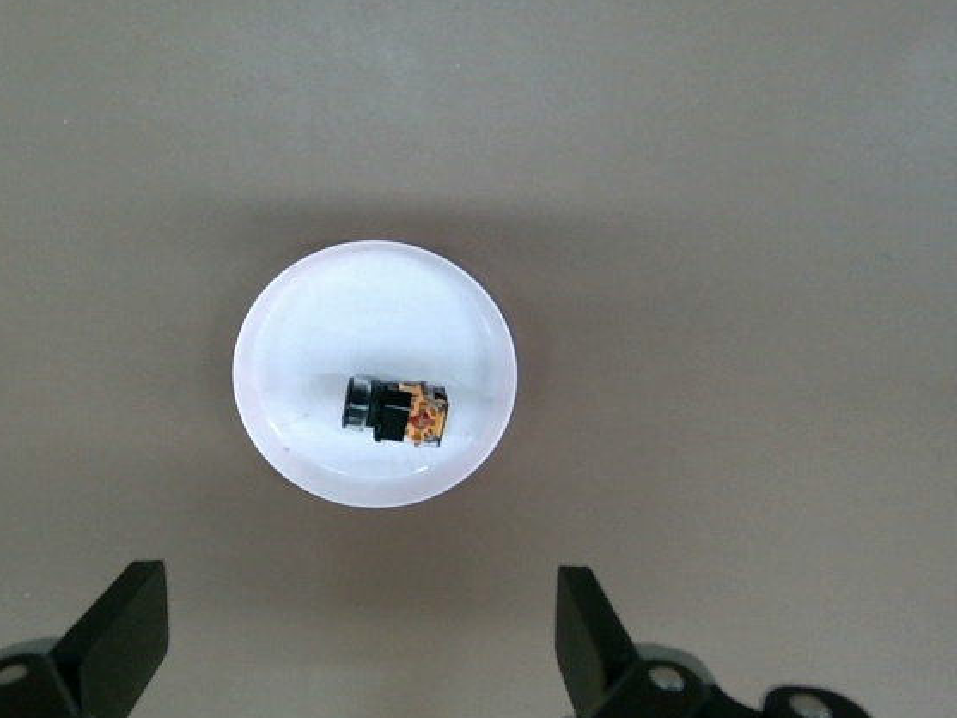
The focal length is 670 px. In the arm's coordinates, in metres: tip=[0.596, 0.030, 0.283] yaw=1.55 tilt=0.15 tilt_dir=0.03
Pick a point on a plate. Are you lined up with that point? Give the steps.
Plate: at (390, 311)
Spot straight below the gripper: (387, 318)
Gap right in the image ≈ 0.003 m
Gap up in the image ≈ 0.005 m
Image right, in the arm's axes = (cos(yaw), sin(yaw)) = (cos(1.55), sin(1.55)) = (0.021, 1.000)
Image up, in the arm's axes = (-sin(yaw), cos(yaw)) = (-1.000, 0.021)
Move = gap right * image right + gap up * image up = 0.003 * (0.021, 1.000) + 0.005 * (-1.000, 0.021) = (-0.005, 0.003) m
Goal = tip + move = (0.596, 0.030) + (-0.005, 0.003) = (0.591, 0.033) m
Length of the move = sqrt((-0.005)^2 + 0.003^2) = 0.006 m
Lined up (within 0.02 m)? 0.006 < 0.02, so yes
